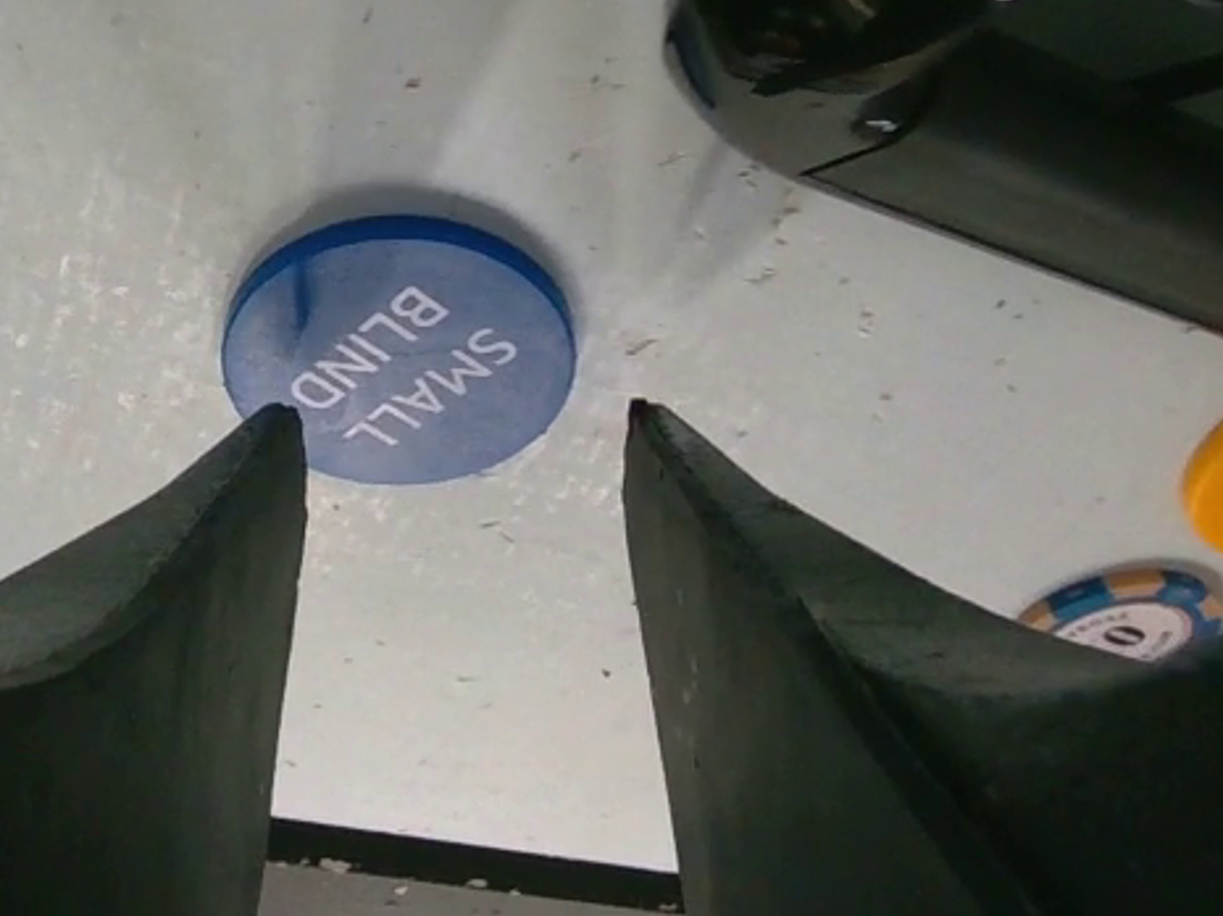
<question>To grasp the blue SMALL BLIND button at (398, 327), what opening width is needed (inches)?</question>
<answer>Around 1.9 inches, I'd say.</answer>
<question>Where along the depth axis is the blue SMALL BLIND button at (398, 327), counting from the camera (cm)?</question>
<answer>15.1 centimetres or so.</answer>
